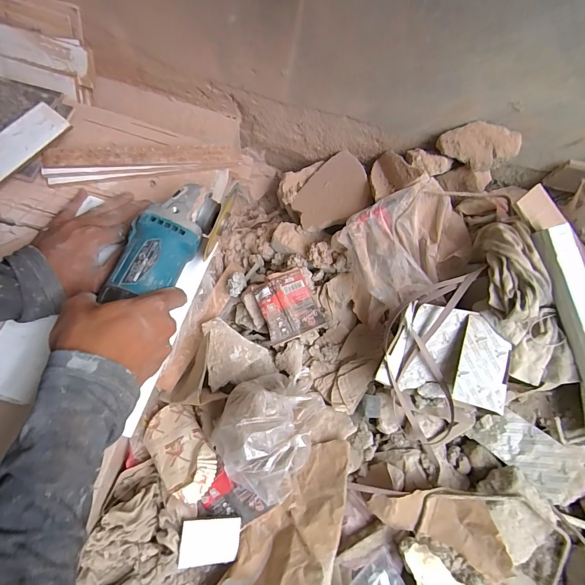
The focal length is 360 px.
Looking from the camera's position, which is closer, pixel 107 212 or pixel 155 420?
pixel 107 212

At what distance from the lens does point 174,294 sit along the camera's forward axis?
1.211ft

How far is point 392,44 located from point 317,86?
0.398 ft

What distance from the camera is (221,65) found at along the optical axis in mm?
536

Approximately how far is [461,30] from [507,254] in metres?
0.273

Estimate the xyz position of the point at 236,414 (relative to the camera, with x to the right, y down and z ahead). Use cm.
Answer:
(-6.8, 14.7, 42.9)

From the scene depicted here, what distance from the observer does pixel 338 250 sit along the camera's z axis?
58.1 centimetres

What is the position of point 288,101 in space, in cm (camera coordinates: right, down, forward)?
(-0.6, -30.6, 57.2)

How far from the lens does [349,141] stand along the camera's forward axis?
0.618 metres

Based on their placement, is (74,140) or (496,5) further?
(74,140)

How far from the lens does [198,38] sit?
503 millimetres

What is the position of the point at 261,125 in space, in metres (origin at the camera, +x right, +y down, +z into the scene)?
(-0.055, -0.296, 0.631)

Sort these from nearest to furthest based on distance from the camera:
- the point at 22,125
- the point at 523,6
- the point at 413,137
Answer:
1. the point at 523,6
2. the point at 22,125
3. the point at 413,137

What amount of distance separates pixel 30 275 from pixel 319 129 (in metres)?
0.478

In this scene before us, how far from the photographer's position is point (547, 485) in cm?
43.5

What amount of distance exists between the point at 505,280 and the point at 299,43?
0.416 metres

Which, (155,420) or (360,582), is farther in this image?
(155,420)

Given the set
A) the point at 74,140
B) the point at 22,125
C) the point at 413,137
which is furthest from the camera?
the point at 413,137

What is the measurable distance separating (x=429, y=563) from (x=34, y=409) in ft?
1.487

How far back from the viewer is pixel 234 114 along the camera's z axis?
0.627 meters

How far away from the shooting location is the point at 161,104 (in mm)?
614

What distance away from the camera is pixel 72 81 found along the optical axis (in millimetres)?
498

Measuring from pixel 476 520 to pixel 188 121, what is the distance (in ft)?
2.364
